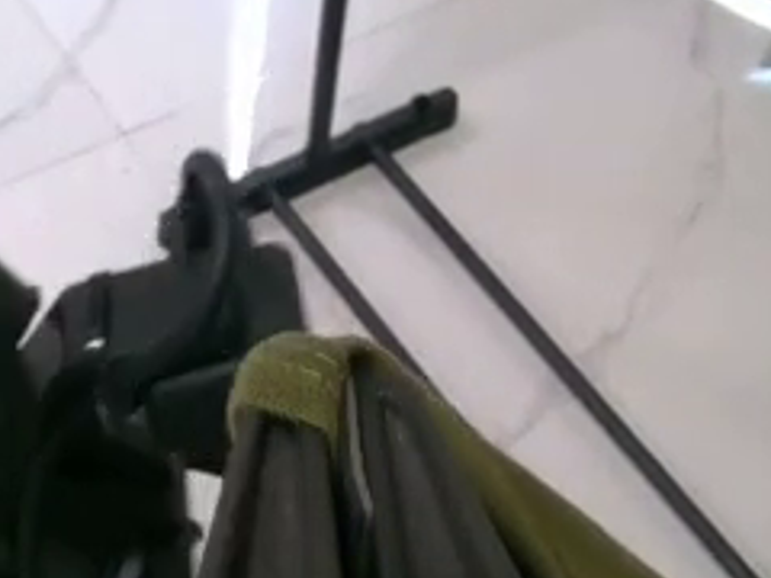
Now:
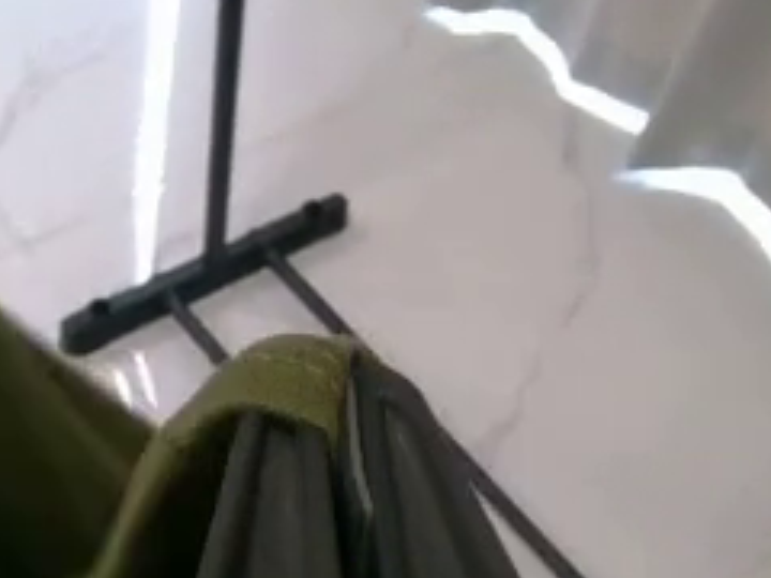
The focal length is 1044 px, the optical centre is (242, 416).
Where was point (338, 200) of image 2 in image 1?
[448, 95]
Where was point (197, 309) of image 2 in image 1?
[298, 205]
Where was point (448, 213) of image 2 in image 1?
[563, 112]
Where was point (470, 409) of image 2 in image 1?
[579, 315]
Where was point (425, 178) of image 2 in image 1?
[541, 73]
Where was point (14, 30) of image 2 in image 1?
out of view
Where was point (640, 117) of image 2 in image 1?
out of view
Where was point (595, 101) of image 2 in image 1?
out of view
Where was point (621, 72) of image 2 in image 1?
out of view
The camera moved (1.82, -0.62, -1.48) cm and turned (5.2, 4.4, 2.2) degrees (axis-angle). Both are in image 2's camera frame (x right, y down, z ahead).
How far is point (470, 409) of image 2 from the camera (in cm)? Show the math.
Match in image 1: (579, 315)
Lens distortion: small
Corrected for the turn = (579, 315) rotated by (-5.2, -4.4, -2.2) degrees = (489, 400)
Shift in x = 489 - 470 = 19 px
Pixels from centre = 489 - 242 = 247 px
Depth = (focal length · move right - pixels from centre · move ahead) / shift = (1044 · 1.82 - 247 · (-1.48)) / 19 = (1900.08 - (-365.56)) / 19 = 2265.64 / 19 = 119.2 cm
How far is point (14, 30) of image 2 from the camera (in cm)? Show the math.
Match in image 1: out of view, so can't triangulate
Depth by eye ≈ 150.7 cm
